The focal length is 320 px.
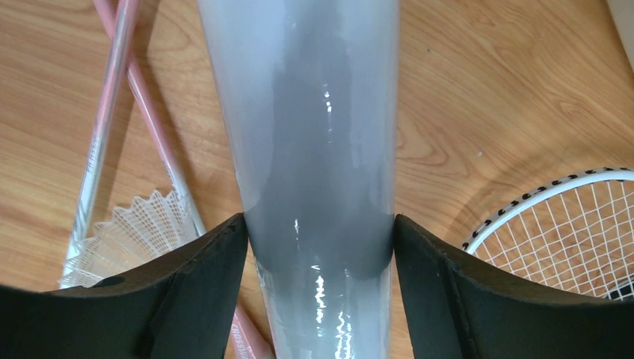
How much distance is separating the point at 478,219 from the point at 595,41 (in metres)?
0.115

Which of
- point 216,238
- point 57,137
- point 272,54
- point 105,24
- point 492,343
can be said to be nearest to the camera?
point 492,343

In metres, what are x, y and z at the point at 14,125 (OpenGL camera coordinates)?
(-0.149, 0.028, -0.154)

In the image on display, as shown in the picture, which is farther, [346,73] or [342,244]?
[342,244]

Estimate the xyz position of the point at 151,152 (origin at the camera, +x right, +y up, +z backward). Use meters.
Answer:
(-0.089, 0.016, -0.167)

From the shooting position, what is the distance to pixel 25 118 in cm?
15.3

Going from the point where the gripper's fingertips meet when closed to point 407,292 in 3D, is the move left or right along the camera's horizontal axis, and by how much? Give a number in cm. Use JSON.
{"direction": "right", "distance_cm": 3.3}

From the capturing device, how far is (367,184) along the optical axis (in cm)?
11.2

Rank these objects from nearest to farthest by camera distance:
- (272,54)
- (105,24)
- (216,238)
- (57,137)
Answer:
1. (272,54)
2. (216,238)
3. (105,24)
4. (57,137)

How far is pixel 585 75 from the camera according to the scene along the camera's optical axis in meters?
0.178

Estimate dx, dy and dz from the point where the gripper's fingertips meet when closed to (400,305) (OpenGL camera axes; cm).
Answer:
(5.7, -7.1, -8.3)

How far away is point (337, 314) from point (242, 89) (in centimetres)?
9.3

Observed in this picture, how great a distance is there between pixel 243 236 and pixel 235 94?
0.200 feet

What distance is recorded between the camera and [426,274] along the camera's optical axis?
0.327 feet

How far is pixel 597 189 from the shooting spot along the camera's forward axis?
0.684 feet

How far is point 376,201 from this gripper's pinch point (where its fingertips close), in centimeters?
4.0

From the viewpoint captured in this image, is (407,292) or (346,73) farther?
(407,292)

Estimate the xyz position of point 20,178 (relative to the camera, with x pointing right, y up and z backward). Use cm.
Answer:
(-15.5, 0.2, -16.4)

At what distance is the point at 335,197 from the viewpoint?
10.8 cm

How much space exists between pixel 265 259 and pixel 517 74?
16.3cm

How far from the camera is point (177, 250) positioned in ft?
0.320

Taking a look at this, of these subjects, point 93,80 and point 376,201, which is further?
point 93,80

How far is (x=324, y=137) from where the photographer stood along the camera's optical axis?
0.099 metres

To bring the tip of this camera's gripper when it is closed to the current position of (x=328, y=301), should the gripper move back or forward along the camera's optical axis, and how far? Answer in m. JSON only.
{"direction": "back", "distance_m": 0.023}

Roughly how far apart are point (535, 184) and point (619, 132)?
5.6 centimetres

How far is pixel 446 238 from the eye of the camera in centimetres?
21.2

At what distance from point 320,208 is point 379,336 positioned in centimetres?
7.7
